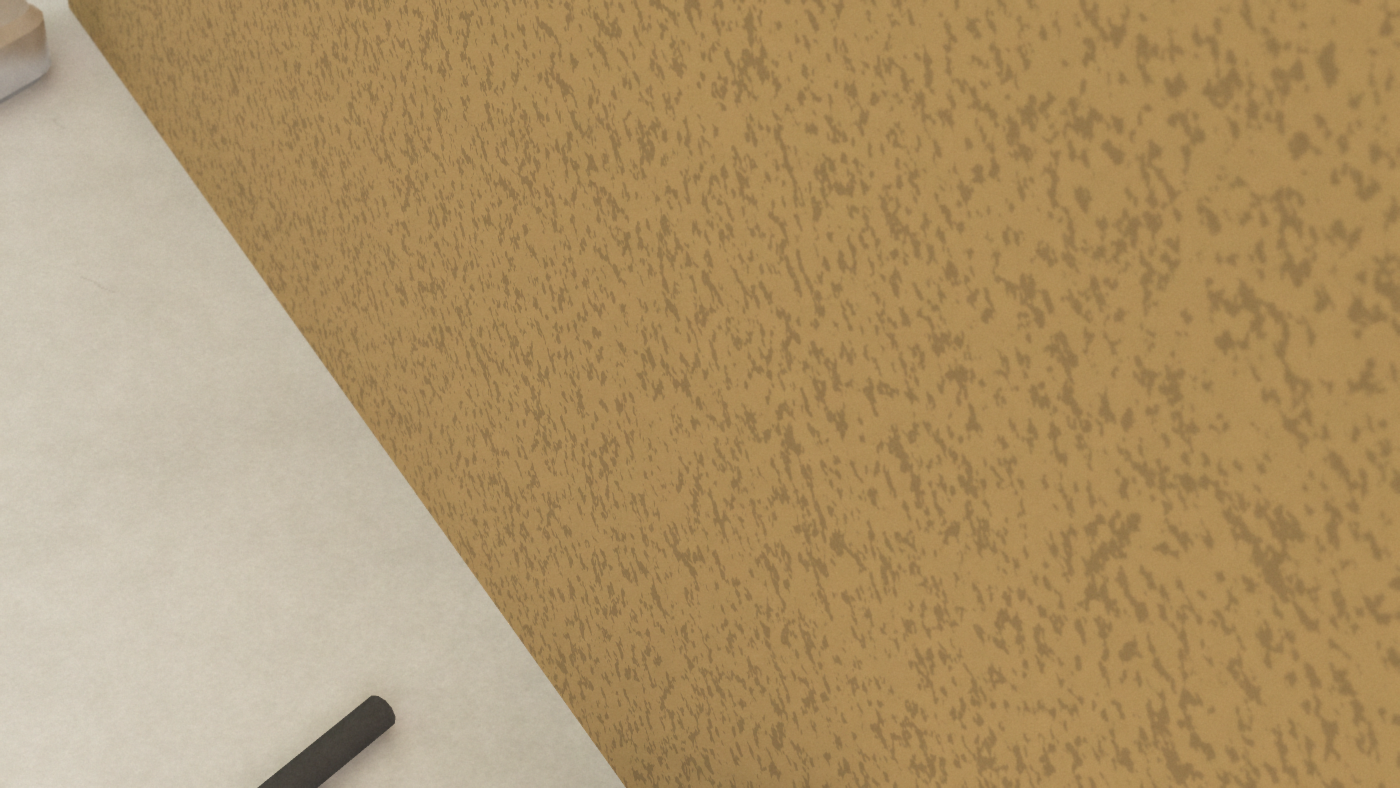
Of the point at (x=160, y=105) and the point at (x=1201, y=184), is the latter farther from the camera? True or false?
False
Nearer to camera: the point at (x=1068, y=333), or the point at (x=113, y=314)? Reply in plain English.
The closer one is the point at (x=1068, y=333).
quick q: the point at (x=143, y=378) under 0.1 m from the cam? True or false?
False
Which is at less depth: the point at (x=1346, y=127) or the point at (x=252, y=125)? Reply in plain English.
The point at (x=1346, y=127), I think.
